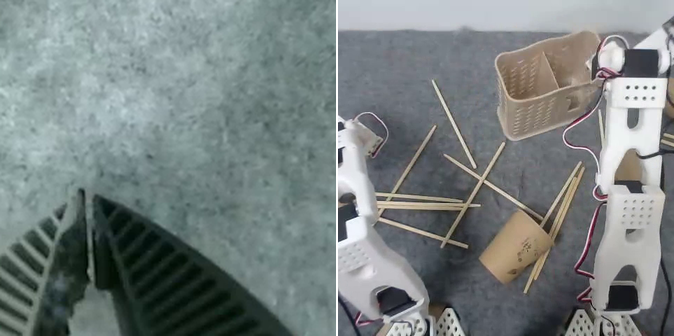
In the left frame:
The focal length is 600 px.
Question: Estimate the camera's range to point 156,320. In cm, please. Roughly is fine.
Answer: 9 cm.

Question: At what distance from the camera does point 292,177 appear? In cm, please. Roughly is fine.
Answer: Roughly 14 cm.

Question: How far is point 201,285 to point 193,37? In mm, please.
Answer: The distance is about 59 mm.

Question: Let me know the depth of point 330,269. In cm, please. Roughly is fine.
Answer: Roughly 15 cm from the viewpoint.

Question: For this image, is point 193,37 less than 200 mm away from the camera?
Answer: yes

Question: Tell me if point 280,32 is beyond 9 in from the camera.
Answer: no

